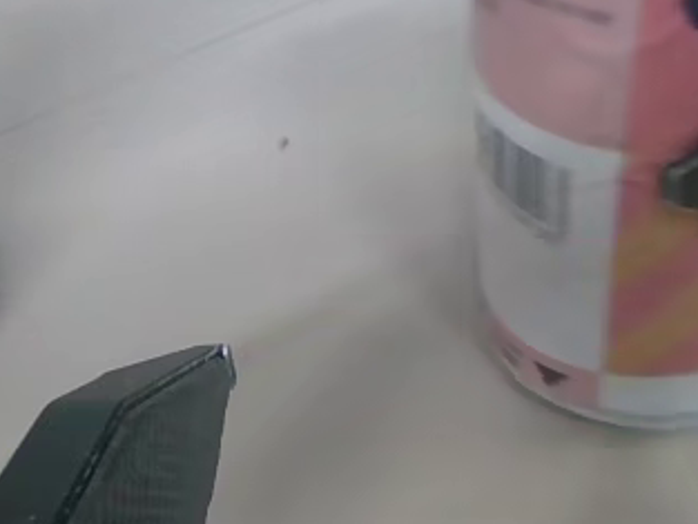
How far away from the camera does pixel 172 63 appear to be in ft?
0.94

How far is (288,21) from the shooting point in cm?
30.3

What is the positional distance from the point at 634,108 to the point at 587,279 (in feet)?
0.10

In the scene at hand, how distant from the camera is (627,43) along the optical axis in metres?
0.11

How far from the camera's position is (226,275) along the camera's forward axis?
20.3 cm

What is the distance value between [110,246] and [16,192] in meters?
0.04

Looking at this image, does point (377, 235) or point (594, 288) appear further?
point (377, 235)

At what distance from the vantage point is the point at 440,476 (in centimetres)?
14.8

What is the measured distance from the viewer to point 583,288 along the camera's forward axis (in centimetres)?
13.4

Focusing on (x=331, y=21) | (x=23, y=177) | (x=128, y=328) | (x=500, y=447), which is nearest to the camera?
(x=500, y=447)

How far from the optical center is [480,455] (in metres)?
0.15

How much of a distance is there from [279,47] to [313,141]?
0.192ft

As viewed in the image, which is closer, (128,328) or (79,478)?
(79,478)

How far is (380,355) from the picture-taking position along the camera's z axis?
175 millimetres

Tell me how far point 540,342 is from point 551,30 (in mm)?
53

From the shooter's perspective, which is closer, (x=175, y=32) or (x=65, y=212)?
(x=65, y=212)

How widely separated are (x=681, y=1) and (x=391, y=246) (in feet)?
0.36

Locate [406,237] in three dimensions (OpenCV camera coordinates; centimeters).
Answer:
(1.4, -0.6, 20.7)

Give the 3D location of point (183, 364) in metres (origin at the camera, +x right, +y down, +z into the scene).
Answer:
(-0.017, 0.011, 0.092)

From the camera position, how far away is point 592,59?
0.369 ft

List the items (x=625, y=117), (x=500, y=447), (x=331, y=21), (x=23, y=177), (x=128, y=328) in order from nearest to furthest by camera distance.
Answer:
1. (x=625, y=117)
2. (x=500, y=447)
3. (x=128, y=328)
4. (x=23, y=177)
5. (x=331, y=21)

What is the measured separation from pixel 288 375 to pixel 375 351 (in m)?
0.02

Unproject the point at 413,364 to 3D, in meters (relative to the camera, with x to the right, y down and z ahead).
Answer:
(0.013, 0.020, 0.171)
